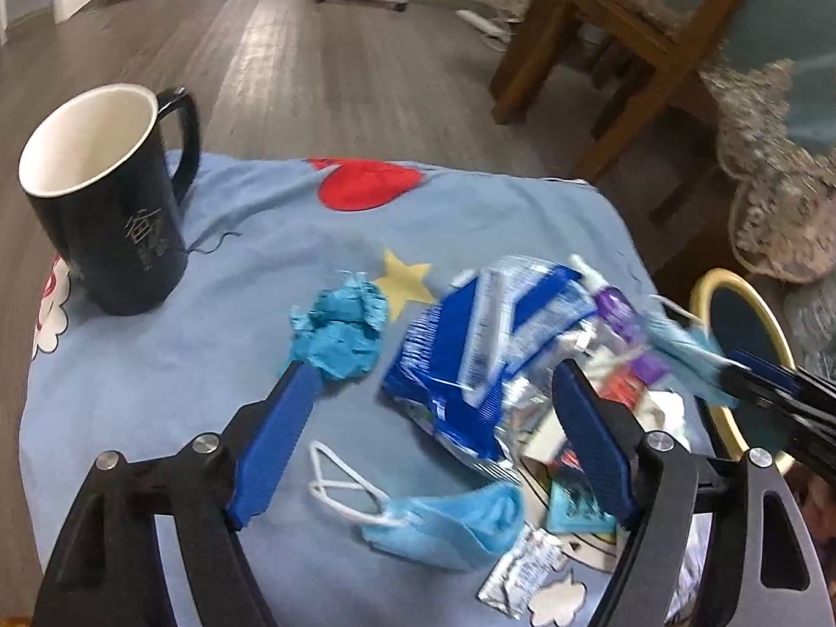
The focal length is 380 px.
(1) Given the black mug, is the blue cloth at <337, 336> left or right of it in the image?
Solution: right
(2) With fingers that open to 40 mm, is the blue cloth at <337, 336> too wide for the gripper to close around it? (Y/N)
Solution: Y
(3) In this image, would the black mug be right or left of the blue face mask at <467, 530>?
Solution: left
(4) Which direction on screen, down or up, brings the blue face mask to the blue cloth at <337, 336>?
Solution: up
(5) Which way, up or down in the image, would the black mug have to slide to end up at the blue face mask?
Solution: down
